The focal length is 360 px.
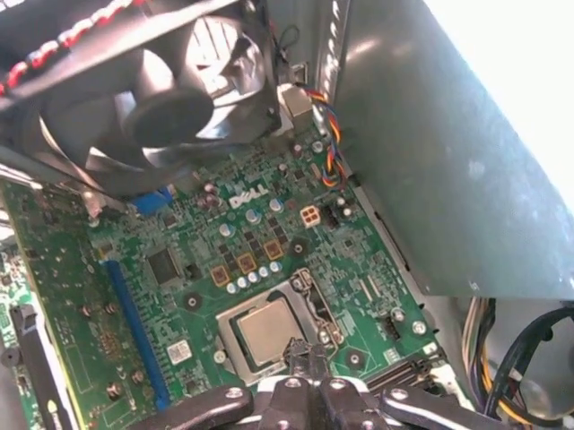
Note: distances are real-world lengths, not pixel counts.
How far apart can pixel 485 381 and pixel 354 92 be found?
0.181 meters

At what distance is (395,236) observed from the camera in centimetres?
23.1

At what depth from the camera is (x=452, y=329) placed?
22.6 centimetres

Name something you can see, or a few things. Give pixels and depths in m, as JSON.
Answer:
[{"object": "cpu", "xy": [265, 330], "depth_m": 0.217}, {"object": "black fan", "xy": [161, 99], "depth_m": 0.130}, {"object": "motherboard socket", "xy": [235, 351], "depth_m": 0.215}]

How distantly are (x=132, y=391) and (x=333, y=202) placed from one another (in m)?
0.161

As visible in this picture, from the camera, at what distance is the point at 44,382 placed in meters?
0.152

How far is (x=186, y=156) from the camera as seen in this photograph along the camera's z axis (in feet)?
0.624

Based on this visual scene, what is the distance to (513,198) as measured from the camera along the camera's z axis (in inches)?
4.18

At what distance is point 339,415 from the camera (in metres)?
0.087

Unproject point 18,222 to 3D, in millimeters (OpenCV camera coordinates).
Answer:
(-129, 1, 168)

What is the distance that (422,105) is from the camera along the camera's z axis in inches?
5.05

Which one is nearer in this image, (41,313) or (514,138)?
(514,138)

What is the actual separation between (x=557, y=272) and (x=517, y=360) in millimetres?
152

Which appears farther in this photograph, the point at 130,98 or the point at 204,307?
the point at 204,307

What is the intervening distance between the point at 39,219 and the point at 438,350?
0.232m

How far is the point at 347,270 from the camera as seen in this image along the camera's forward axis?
22.9 cm

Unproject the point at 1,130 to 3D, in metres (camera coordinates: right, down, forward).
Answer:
(-0.086, -0.027, 0.105)

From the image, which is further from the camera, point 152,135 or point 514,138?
point 152,135
